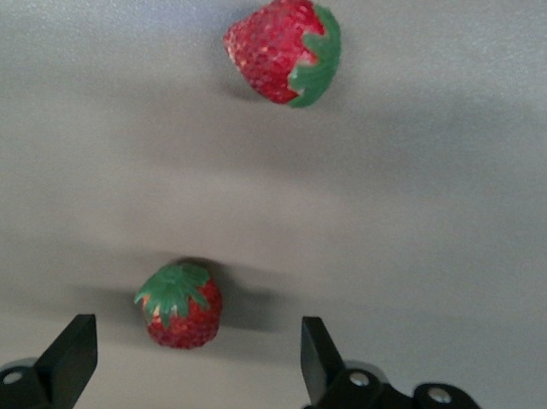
[request] Work out how far the strawberry near (284, 49) is from the camera's viewpoint. Answer in a sentence.
[reply] The distance between the camera and the strawberry near (284, 49) comes out to 11 cm.
[request] Ignore everything else; how wide is the strawberry near (284, 49)? Answer in a sentence.
[reply] The real-world width of the strawberry near (284, 49) is close to 3 cm.
